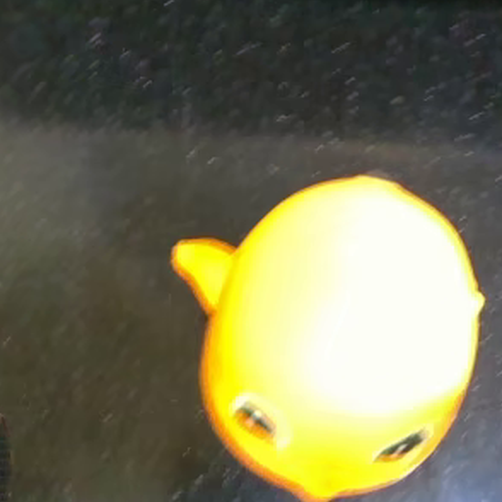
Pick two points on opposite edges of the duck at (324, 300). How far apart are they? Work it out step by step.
Real size ≈ 6.3 cm
Opposite edges: (286, 199), (393, 481)
Size in the image = √((393 − 286)² + (481 − 199)²) = 302 px
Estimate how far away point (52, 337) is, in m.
0.244
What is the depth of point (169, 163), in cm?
26.3
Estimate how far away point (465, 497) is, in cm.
22.0
